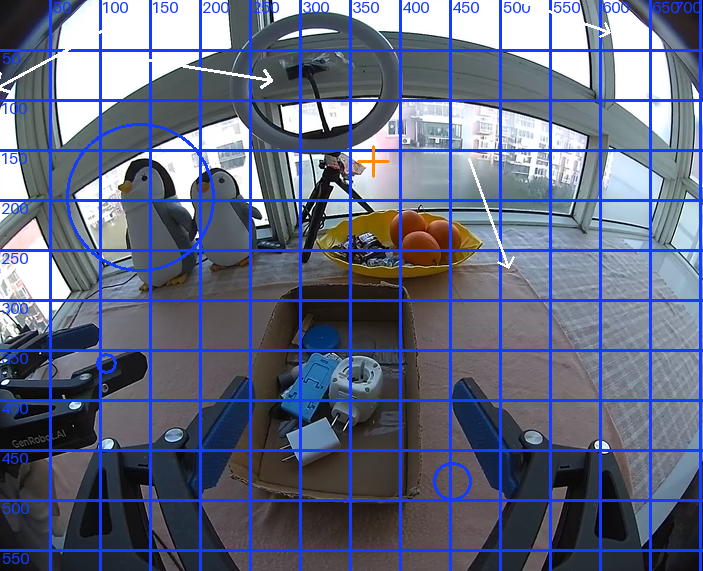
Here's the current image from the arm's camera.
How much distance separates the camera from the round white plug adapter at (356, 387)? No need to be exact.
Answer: 0.26 metres
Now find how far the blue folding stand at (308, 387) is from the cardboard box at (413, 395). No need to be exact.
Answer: 0.11 metres
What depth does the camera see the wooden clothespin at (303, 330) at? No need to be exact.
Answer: 0.37 metres
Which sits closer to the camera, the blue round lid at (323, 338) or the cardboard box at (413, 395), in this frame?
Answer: the cardboard box
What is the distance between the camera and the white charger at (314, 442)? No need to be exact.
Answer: 0.24 metres
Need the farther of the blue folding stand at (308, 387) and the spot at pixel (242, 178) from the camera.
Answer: the spot at pixel (242, 178)
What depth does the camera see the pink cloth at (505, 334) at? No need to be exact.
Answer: 0.36 metres
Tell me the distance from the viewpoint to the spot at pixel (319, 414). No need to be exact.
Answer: 0.29 metres
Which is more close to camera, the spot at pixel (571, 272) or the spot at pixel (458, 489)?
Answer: the spot at pixel (458, 489)
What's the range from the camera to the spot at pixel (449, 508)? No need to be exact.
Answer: 0.20 metres
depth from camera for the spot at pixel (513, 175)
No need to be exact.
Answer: 0.57 metres
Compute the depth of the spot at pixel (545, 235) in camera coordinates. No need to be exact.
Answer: 0.58 metres
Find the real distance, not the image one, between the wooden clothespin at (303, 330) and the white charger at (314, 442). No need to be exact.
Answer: 0.17 metres
